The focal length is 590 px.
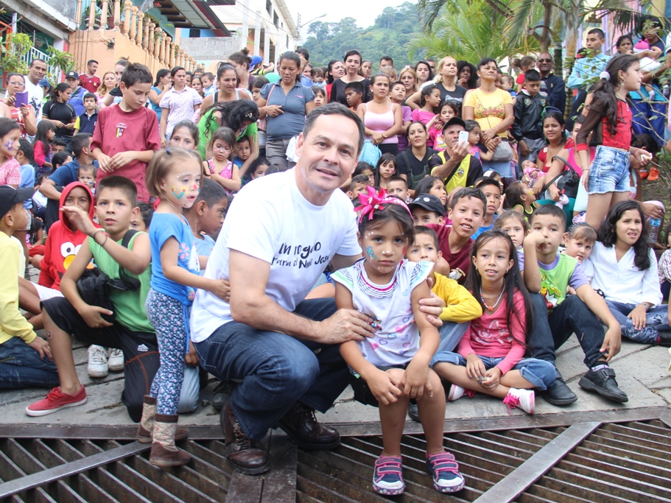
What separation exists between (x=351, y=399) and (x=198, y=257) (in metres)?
1.32

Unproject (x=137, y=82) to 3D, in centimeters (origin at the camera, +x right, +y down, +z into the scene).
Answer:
(-181, -154, 534)

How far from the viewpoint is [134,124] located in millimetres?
5494

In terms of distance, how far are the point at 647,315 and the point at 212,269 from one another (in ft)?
11.5

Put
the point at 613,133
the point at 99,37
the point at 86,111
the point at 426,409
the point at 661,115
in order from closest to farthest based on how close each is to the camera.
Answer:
the point at 426,409
the point at 613,133
the point at 661,115
the point at 86,111
the point at 99,37

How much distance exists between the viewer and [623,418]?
3296mm

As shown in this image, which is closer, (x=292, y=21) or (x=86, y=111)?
(x=86, y=111)

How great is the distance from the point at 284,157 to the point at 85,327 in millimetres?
4207

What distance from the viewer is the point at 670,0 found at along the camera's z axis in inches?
449

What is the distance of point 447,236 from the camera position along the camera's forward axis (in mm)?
4336

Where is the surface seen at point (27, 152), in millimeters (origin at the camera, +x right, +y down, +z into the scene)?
(-3495, -1121, 6615)

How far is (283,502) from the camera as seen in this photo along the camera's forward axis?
7.73 feet

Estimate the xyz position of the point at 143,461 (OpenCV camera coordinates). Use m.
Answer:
(-0.89, 0.98, 2.73)

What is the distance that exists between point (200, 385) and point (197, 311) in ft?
3.32

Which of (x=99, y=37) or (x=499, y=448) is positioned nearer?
(x=499, y=448)

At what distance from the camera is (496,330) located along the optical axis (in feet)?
12.1

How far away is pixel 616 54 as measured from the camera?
599cm

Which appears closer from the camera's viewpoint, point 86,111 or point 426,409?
point 426,409

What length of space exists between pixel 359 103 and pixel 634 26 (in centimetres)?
521

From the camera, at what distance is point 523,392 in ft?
11.0

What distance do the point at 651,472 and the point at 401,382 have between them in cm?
128

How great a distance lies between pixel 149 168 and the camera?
3.41 meters

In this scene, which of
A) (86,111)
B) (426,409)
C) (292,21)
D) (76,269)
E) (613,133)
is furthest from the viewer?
(292,21)
